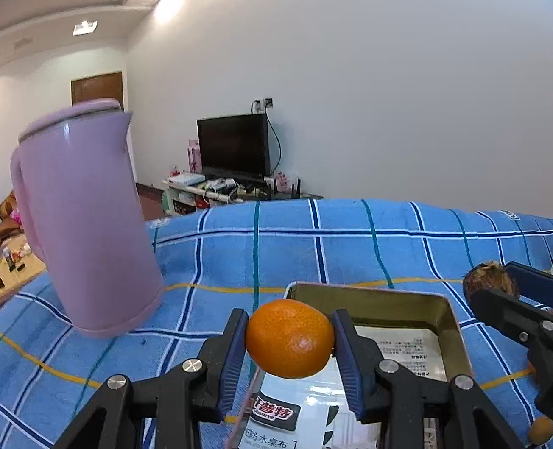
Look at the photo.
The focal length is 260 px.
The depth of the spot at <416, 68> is 1.023 metres.
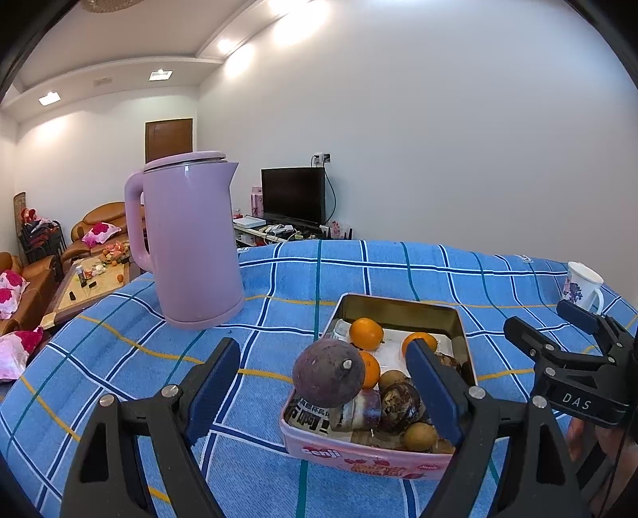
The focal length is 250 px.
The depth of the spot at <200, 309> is 0.295 metres.
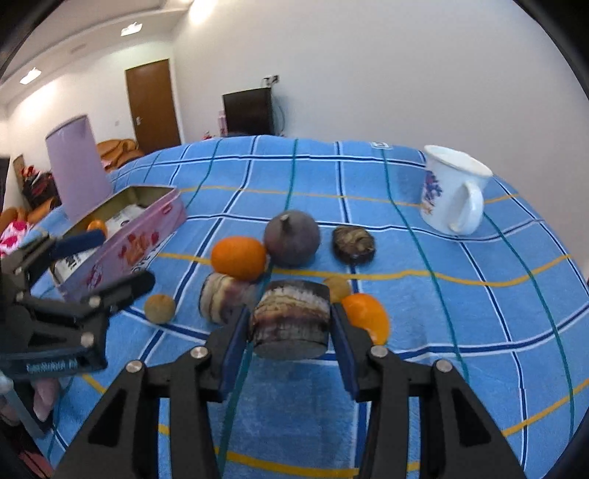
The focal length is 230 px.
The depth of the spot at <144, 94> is 2.731 metres.
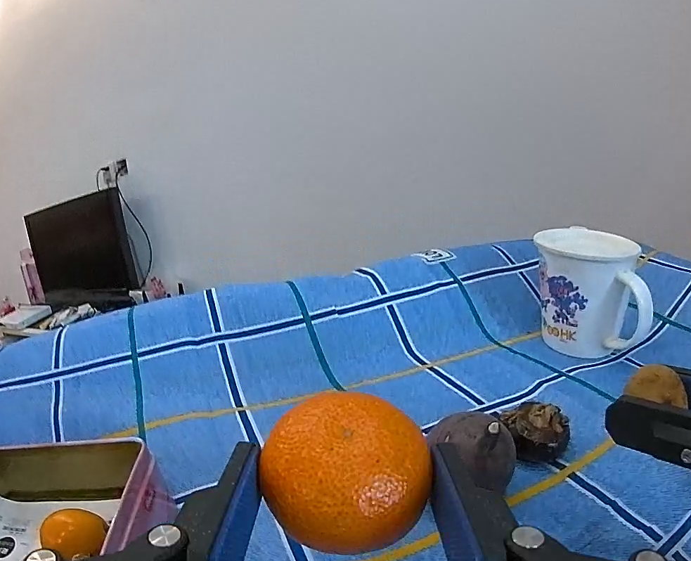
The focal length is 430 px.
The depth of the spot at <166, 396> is 0.313 metres.
